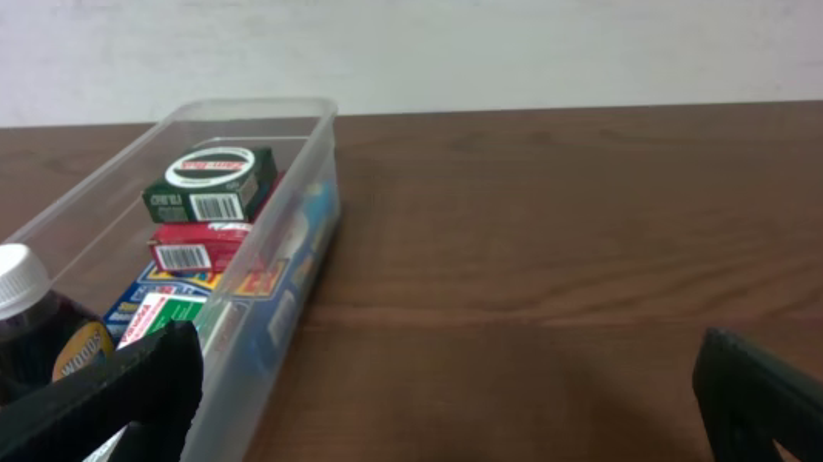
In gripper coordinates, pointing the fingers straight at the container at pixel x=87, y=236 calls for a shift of 0.22 m to the left and 0.09 m down.
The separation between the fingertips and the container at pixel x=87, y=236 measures 0.30 m.
